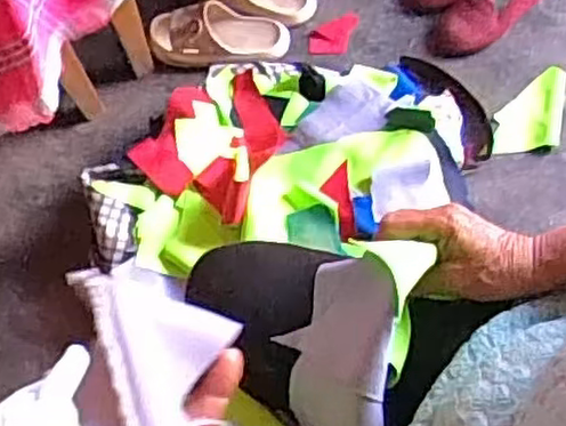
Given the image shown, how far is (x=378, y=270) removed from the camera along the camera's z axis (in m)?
0.54

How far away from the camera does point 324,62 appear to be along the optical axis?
3.977 ft

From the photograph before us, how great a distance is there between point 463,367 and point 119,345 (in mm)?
274

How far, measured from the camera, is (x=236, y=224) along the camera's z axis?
1.03m

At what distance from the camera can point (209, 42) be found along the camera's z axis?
124.6 cm

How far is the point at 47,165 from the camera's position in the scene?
1208 mm

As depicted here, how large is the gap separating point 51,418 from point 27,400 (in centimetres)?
3.1

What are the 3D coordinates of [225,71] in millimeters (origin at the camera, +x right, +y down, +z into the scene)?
(-85, -209, 1170)

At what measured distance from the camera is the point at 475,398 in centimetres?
50.8

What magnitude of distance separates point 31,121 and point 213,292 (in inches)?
19.28

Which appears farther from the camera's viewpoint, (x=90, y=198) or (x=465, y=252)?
(x=90, y=198)

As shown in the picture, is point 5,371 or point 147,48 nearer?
point 5,371

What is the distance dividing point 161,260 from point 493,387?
0.60 metres

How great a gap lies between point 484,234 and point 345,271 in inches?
4.04

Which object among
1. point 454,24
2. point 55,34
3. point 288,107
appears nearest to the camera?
point 55,34

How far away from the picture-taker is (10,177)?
1188mm

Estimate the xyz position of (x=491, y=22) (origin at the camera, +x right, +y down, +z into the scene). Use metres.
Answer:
(0.327, -0.299, 1.223)

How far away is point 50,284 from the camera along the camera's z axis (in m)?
1.10

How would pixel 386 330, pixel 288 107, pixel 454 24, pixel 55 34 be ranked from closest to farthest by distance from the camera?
pixel 386 330, pixel 55 34, pixel 288 107, pixel 454 24

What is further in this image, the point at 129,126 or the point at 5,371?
the point at 129,126

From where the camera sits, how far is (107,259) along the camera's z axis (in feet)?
3.40

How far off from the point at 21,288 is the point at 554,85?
2.664ft

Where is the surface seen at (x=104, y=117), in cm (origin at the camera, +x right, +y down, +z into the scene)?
(-27.5, -14.8, 123.3)
